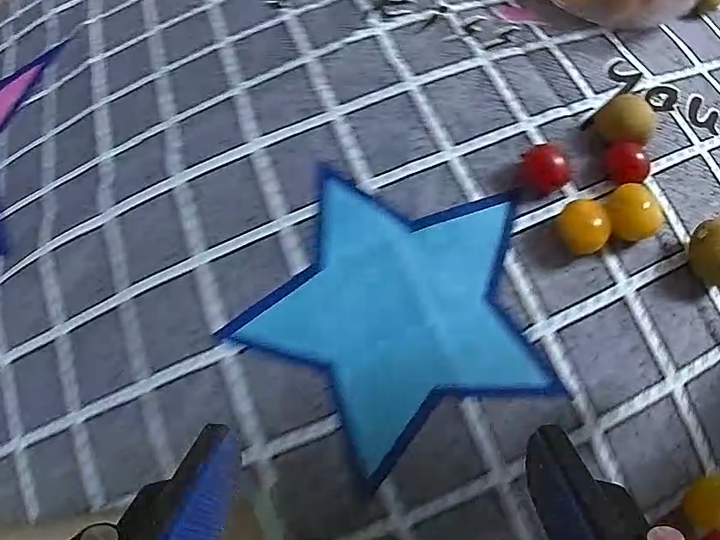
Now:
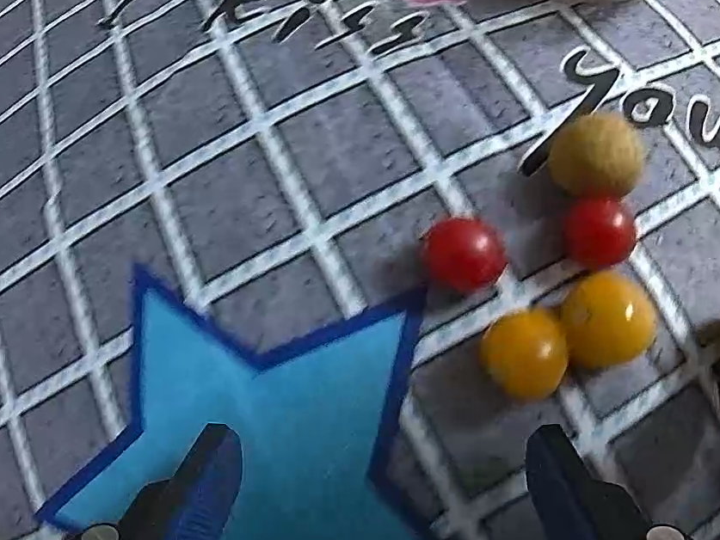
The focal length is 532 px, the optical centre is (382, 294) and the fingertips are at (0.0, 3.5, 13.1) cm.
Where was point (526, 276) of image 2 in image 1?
[582, 188]
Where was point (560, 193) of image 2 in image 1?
[603, 141]
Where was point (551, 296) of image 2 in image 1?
[598, 199]
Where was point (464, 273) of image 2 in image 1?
[547, 177]
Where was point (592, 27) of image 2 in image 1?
[626, 46]
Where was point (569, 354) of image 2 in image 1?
[611, 228]
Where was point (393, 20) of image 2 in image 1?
[495, 29]
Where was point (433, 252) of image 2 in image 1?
[527, 164]
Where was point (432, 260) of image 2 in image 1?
[526, 169]
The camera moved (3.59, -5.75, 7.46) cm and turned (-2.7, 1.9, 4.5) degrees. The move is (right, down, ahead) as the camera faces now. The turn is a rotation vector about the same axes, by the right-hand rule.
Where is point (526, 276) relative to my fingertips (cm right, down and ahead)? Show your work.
Match in image 1: (582, 188)
Lens distortion: too large to triangulate
Estimated depth: about 14.1 cm
Right of the camera = (x - centre x) * depth / focal length = (526 - 382) * 14.1 / 532 = 3.8 cm
Down from the camera = (y - centre y) * depth / focal length = (276 - 294) * 14.1 / 532 = -0.5 cm
Offset = (right, down, depth) - fingertips = (3.8, -0.5, 14.1) - (0.0, 3.5, 13.1) = (3.8, -4.0, 1.0) cm
Between the fingers? no
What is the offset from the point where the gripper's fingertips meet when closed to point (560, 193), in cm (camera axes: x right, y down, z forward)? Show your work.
Match in image 1: (603, 141)
Lens distortion: too large to triangulate
Estimated depth: about 14.6 cm
Right of the camera: about 5.2 cm
Down from the camera: about -2.9 cm
Offset = (right, down, depth) - fingertips = (5.2, -2.9, 14.6) - (0.0, 3.5, 13.1) = (5.2, -6.4, 1.5) cm
Between the fingers? no
